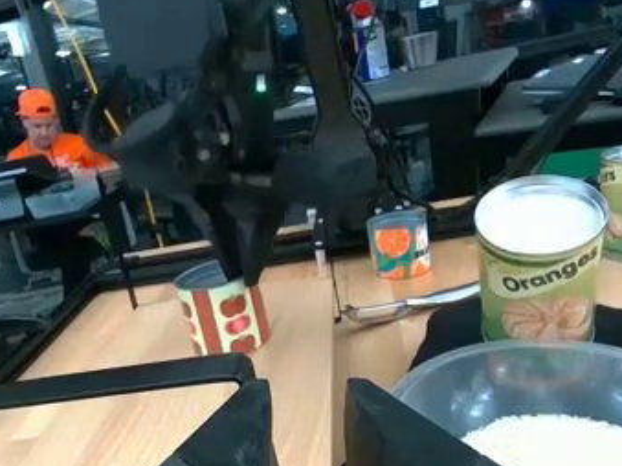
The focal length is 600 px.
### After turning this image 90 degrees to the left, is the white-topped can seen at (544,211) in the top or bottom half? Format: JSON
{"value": "top"}

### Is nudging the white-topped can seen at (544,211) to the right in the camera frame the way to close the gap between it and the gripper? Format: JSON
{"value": "no"}

